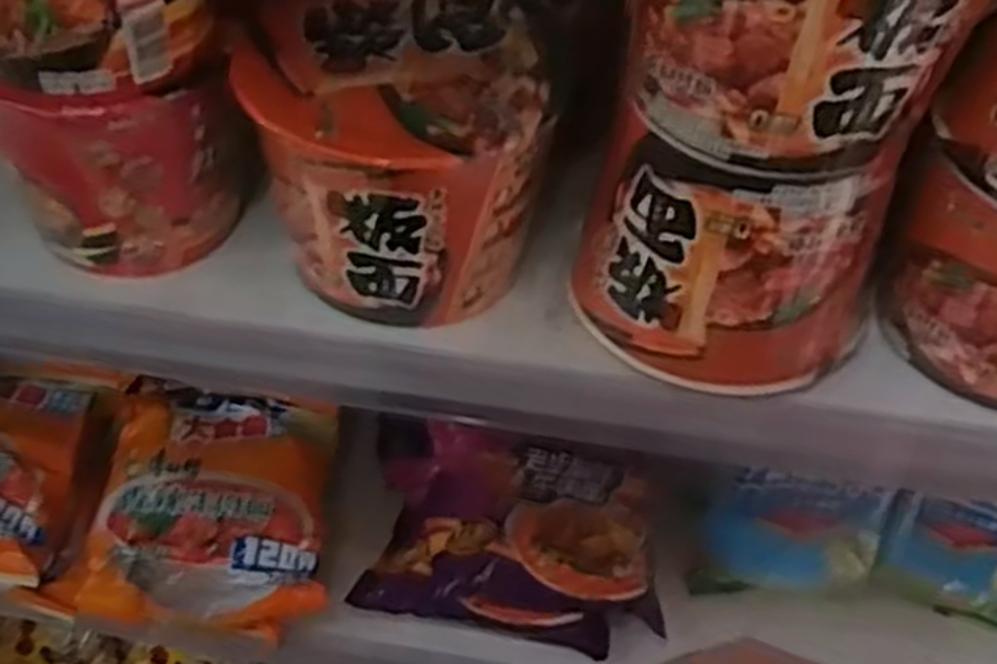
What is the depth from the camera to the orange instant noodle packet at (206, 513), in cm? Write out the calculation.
Edge pixels: (41, 590), (325, 590)
Physical size across the view ≈ 19.7 cm
Apparent size = 325 − 41 = 284 px
Focal length ≈ 1060 px
Depth = focal length × physical size ÷ apparent size = 1060 × 19.7 ÷ 284 = 73.5 cm
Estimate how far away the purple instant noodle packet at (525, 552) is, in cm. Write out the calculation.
Edge pixels: (361, 575), (664, 634)
Physical size across the view ≈ 21.3 cm
Apparent size = √((664 − 361)² + (634 − 575)²) = 309 px
Depth = focal length × physical size ÷ apparent size = 1060 × 21.3 ÷ 309 = 73.1 cm
